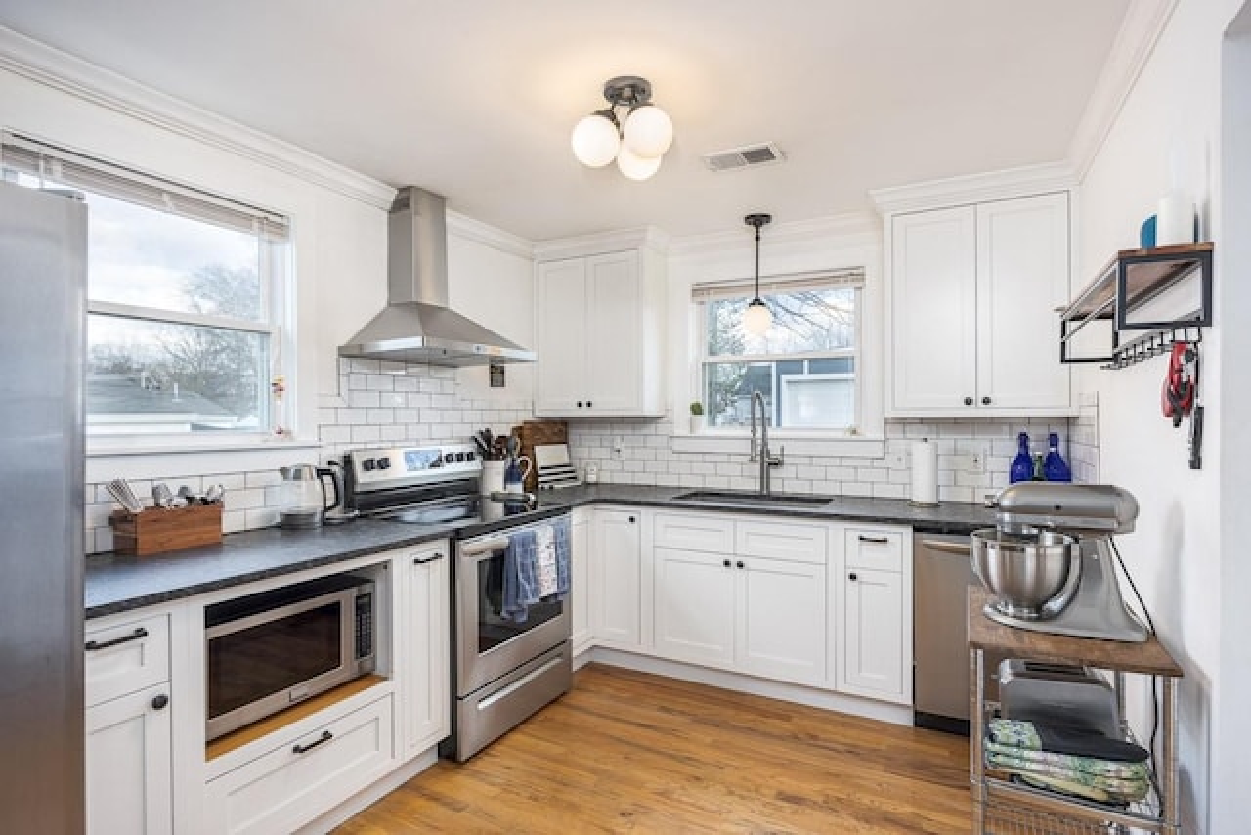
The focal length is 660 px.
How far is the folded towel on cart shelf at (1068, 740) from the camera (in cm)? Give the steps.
Edge pixels: (987, 730), (1147, 751)
Physical span ≈ 37.3 cm
Apparent span = √((1147 − 987)² + (751 − 730)²) = 161 px
Distance from the camera = focal length × physical span ÷ apparent span = 660 × 37.3 ÷ 161 = 152.9 cm
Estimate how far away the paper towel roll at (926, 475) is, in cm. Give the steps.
Edge pixels: (924, 438), (924, 504)
Physical span ≈ 32.3 cm
Apparent span = 504 − 438 = 66 px
Distance from the camera = focal length × physical span ÷ apparent span = 660 × 32.3 ÷ 66 = 323.0 cm
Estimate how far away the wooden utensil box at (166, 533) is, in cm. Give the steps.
Edge pixels: (112, 535), (222, 525)
Physical span ≈ 35.9 cm
Apparent span = √((222 − 112)² + (535 − 525)²) = 110 px
Distance from the camera = focal length × physical span ÷ apparent span = 660 × 35.9 ÷ 110 = 215.4 cm
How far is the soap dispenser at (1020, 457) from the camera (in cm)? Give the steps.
Edge pixels: (1022, 431), (1021, 482)
Physical span ≈ 23.2 cm
Apparent span = √((1022 − 1021)² + (482 − 431)²) = 51 px
Distance from the camera = focal length × physical span ÷ apparent span = 660 × 23.2 ÷ 51 = 300.2 cm
